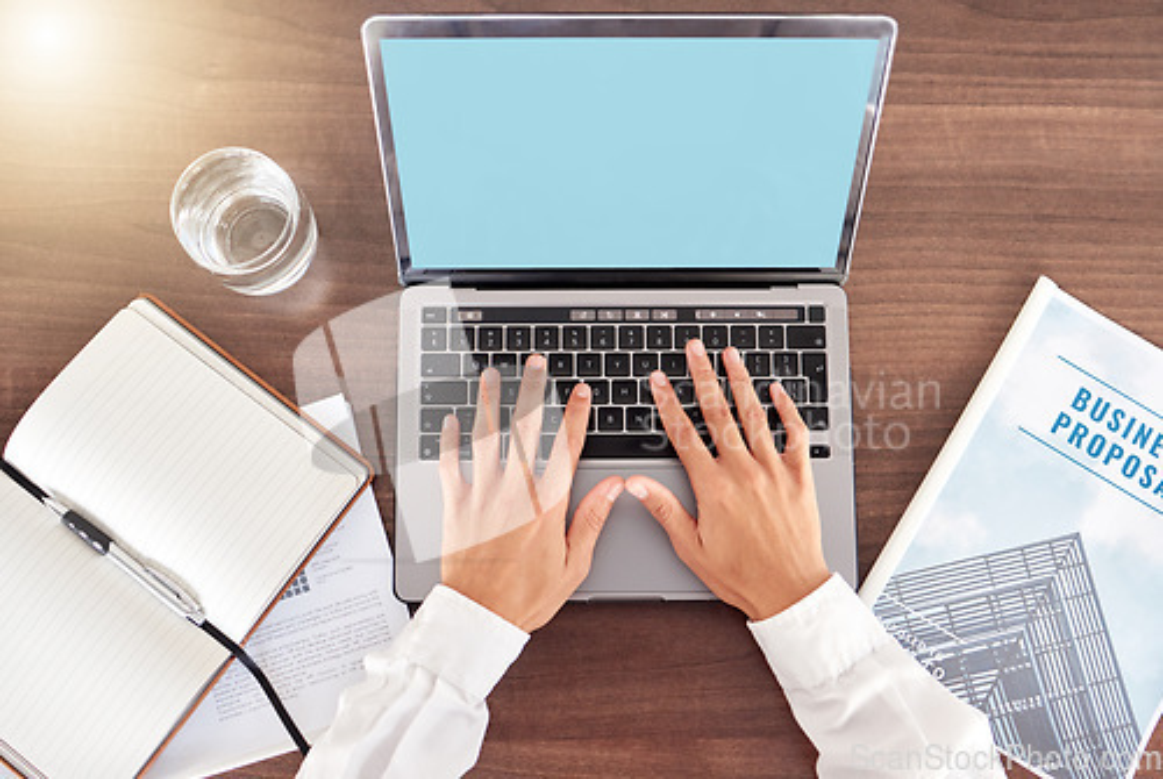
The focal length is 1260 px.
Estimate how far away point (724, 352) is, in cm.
81.2
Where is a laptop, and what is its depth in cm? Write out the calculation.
Position in the image: (624, 240)
Endpoints: (419, 598), (712, 17)
Apparent span = √((712 - 419)² + (598 - 17)²) = 651 px
True span ≈ 40.6 cm
Distance = focal length · true span / apparent span = 1260 · 40.6 / 651 = 78.6 cm
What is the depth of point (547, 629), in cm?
80.8
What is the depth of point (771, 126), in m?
0.750
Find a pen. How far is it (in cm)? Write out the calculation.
Position in the image: (131, 563)
Endpoints: (45, 498), (203, 619)
Apparent span = √((203 - 45)² + (619 - 498)²) = 199 px
True span ≈ 12.4 cm
Distance = focal length · true span / apparent span = 1260 · 12.4 / 199 = 78.5 cm
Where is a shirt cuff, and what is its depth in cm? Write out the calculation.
Position in the image: (461, 642)
Endpoints: (410, 624), (512, 661)
Apparent span = √((512 - 410)² + (661 - 624)²) = 109 px
True span ≈ 6.7 cm
Distance = focal length · true span / apparent span = 1260 · 6.7 / 109 = 77.4 cm
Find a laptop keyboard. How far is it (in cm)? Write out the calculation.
Position in the image: (615, 366)
Endpoints: (424, 370), (824, 361)
Apparent span = √((824 - 424)² + (370 - 361)²) = 400 px
True span ≈ 25.9 cm
Distance = focal length · true span / apparent span = 1260 · 25.9 / 400 = 81.6 cm
